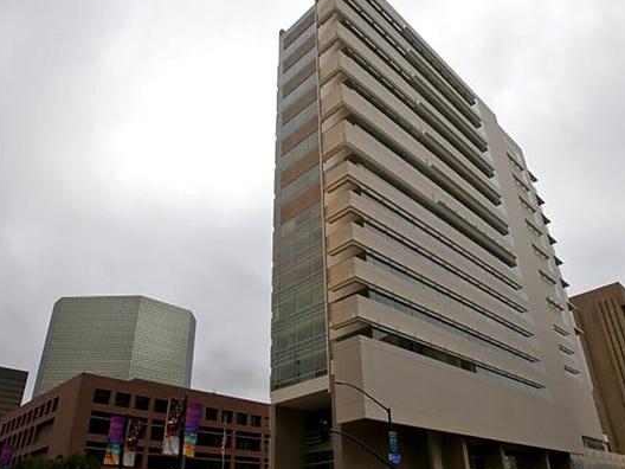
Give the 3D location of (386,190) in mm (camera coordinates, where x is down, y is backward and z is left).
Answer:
(-4739, -53198, -8088)

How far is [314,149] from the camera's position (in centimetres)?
5607

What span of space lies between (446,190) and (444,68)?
24.7 meters

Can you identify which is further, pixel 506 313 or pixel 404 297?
pixel 506 313

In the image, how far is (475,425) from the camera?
48298 mm

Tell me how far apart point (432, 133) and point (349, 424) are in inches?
1599

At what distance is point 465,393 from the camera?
1926 inches

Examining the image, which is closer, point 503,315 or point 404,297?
point 404,297

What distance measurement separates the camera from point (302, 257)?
5125 centimetres

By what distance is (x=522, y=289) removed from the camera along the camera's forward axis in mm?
71485

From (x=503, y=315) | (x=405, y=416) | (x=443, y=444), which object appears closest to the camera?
(x=405, y=416)

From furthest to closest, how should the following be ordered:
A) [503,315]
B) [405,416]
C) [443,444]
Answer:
[503,315] → [443,444] → [405,416]

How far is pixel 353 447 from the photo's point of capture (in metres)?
42.7

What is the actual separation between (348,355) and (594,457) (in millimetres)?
49220

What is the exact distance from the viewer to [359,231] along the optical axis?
155 feet

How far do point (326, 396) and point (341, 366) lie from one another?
4.42 m

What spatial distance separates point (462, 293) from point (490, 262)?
41.3ft

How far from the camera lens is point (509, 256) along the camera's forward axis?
71806 mm

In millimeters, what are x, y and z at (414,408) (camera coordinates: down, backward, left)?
(15523, -43090, -9247)

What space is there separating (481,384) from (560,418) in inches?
769

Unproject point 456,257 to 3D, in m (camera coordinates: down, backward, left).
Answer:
(2.83, -59.23, -17.57)

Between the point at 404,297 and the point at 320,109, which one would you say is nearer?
the point at 404,297

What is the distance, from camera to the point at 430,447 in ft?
150
